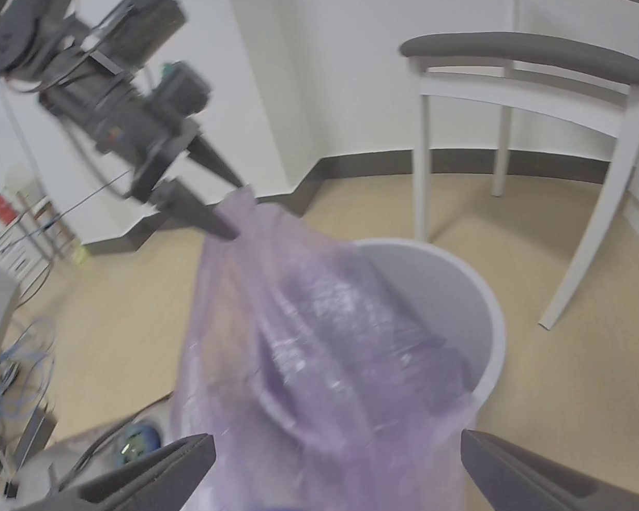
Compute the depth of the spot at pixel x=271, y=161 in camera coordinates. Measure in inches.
31.3 in
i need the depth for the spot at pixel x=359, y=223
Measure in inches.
31.5 in
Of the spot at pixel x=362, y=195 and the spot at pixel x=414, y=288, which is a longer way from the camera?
the spot at pixel x=362, y=195
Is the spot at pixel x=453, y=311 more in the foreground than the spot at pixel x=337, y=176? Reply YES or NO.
YES
